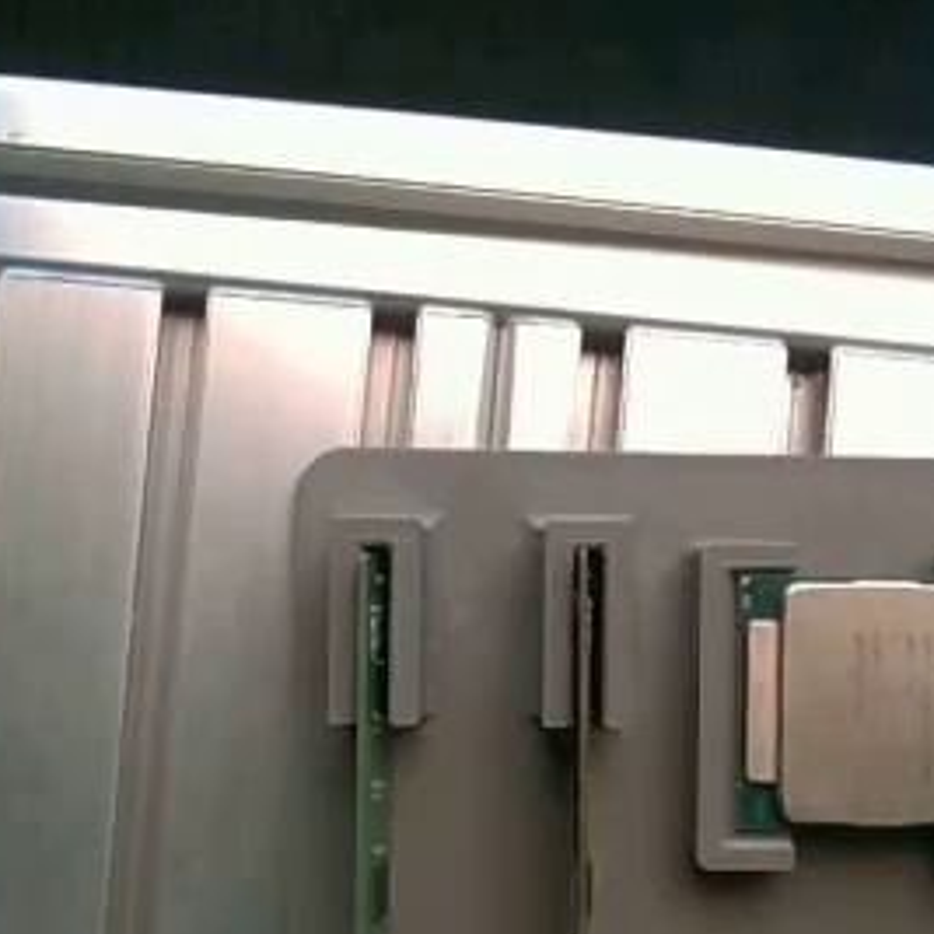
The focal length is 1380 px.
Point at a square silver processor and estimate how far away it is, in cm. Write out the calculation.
Location: (886, 659)
Opposite edges: (885, 582), (885, 827)
Size in the image = 827 - 582 = 245 px
Real size: about 4.3 cm
Distance = focal length * real size / size in the image = 1380 * 4.3 / 245 = 24.2 cm
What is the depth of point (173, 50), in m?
1.111
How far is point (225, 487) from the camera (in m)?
0.261
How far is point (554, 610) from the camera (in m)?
0.233
